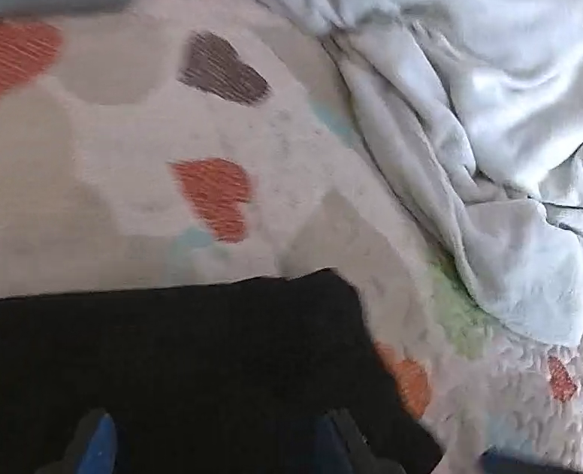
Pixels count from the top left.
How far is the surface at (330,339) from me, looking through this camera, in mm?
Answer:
246
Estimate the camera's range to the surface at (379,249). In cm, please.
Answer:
33.3
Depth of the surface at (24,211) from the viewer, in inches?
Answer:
8.6
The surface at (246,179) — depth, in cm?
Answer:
30.9
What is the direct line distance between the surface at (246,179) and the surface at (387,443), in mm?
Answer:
188
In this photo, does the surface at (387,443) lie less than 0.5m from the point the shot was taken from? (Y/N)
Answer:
Y
